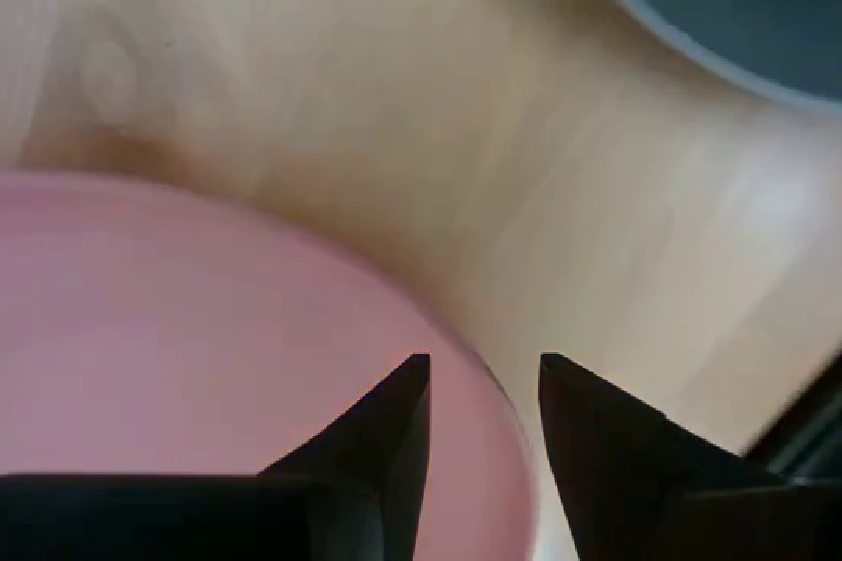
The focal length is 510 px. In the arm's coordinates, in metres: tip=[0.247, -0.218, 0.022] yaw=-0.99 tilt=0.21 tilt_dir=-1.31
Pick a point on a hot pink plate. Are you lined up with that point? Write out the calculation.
Hot pink plate: pixel (162, 334)
Going straight down, the gripper lands at: (448, 305)
Error right in the picture ≈ -0.074 m
Error up in the picture ≈ 0.000 m
Picture right, in the arm's axes = (cos(yaw), sin(yaw)) = (cos(-0.99), sin(-0.99)) = (0.549, -0.836)
Picture up, in the arm's axes = (-sin(yaw), cos(yaw)) = (0.836, 0.549)
Move = error right × picture right + error up × picture up = -0.074 × (0.549, -0.836) + 0.000 × (0.836, 0.549) = (-0.041, 0.062) m
Goal = tip + move = (0.247, -0.218) + (-0.041, 0.062) = (0.206, -0.156) m
Distance to move = √((-0.041)² + 0.062²) = 0.074 m
Lined up (within 0.02 m)? 0.074 ≥ 0.02, so no
